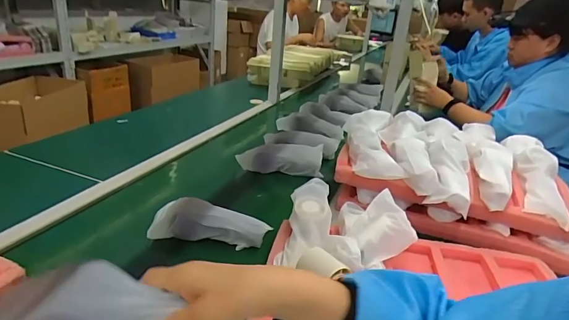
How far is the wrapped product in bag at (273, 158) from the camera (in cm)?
91.3
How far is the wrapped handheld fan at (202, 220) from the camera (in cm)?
63.8
